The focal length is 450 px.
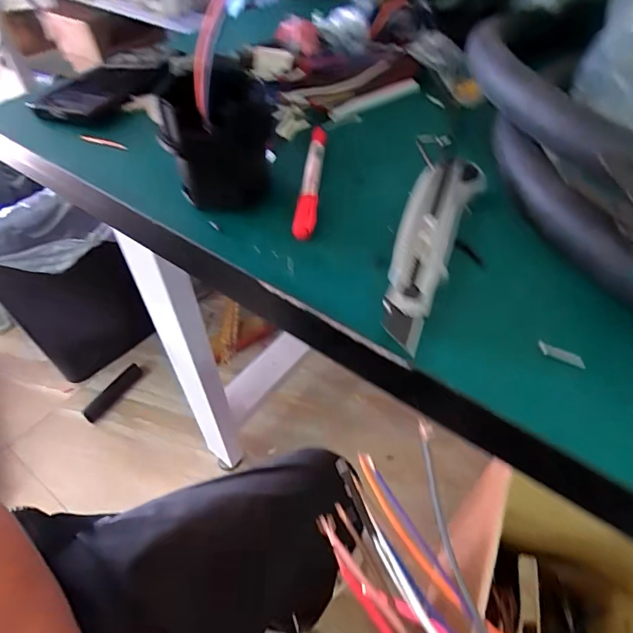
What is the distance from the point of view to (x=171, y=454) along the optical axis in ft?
3.484

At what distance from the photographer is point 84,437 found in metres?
1.105

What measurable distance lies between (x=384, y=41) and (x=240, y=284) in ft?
1.214

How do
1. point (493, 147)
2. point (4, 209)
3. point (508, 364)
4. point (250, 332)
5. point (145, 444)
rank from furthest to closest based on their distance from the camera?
point (250, 332) > point (145, 444) > point (4, 209) > point (493, 147) > point (508, 364)

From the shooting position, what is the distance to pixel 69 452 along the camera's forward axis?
3.557 ft

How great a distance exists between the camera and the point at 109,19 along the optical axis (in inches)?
46.36

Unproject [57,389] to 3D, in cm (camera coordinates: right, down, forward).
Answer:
(-67.3, 19.0, 117.1)

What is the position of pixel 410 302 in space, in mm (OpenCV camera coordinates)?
(51, -7, 245)

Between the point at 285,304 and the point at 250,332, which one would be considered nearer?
the point at 285,304

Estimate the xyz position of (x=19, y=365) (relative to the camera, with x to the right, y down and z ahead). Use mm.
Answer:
(-796, 132, 1211)

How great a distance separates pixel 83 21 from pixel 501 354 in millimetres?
1522

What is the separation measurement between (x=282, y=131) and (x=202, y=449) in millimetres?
862

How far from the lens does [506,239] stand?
293mm

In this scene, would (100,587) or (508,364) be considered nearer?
(508,364)

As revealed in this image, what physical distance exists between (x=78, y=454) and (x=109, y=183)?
3.110ft

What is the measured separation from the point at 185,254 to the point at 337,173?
0.463 ft

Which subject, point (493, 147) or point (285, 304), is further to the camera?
point (493, 147)

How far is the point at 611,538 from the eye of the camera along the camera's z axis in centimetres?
68.0

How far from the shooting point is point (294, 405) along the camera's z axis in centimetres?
116.7

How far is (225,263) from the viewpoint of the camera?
0.293 meters

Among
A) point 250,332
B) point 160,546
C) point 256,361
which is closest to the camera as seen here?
point 160,546

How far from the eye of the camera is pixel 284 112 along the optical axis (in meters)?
0.375

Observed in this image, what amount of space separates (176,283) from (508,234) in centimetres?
43.4
